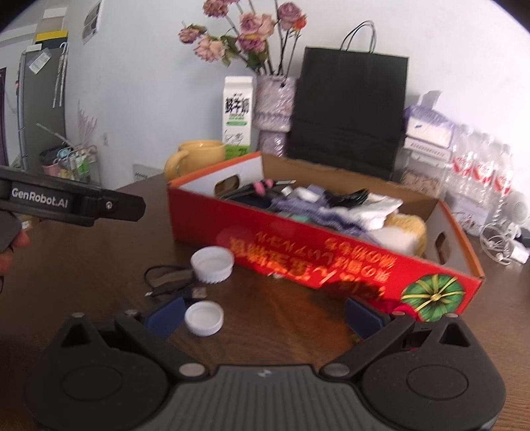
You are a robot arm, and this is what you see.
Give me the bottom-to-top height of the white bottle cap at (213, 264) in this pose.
0.016 m
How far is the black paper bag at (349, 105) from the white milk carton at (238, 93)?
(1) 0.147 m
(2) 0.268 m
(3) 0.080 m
2
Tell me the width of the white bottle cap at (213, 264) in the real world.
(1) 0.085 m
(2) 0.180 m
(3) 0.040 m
3
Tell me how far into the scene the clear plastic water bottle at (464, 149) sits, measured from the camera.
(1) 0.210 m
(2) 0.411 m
2
